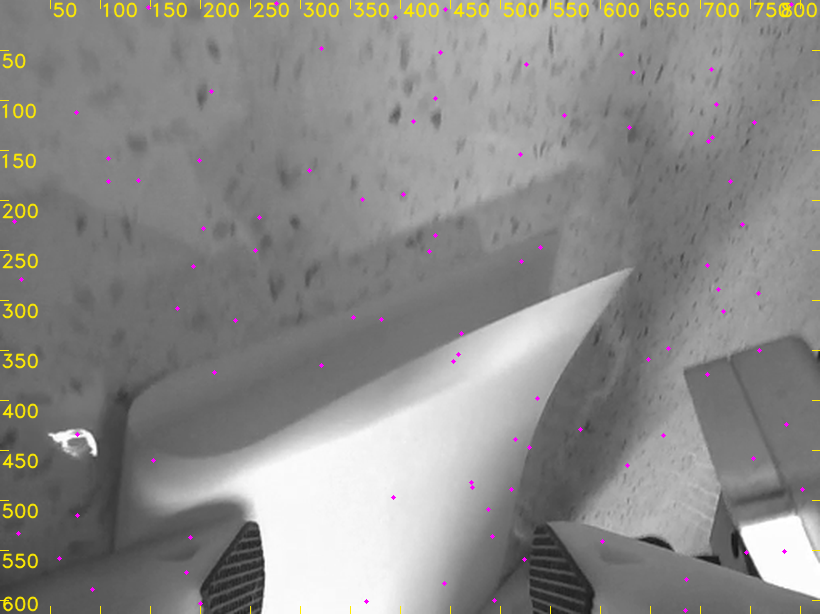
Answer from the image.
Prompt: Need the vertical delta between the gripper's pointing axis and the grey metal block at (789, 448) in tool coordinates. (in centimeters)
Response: I'd say 0.7 cm up.

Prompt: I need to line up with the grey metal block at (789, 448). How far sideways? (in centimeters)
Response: It's 6.6 cm to the right.

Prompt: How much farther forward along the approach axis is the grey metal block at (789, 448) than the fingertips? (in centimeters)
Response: About 1.6 cm.

